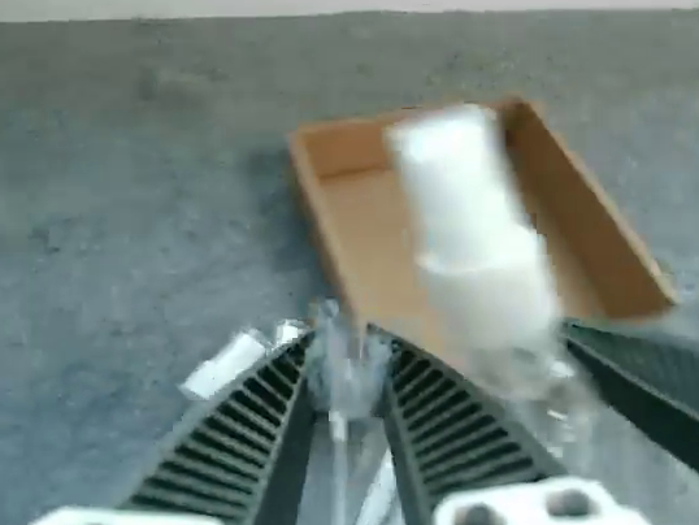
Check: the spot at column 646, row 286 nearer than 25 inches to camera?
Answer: yes
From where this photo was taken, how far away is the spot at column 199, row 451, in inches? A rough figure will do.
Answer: 4 inches
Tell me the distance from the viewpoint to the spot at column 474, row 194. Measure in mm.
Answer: 108 millimeters
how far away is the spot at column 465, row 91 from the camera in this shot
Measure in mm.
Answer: 421 millimeters
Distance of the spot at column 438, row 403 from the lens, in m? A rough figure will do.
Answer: 0.10 meters
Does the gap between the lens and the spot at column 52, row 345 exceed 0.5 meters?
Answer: no
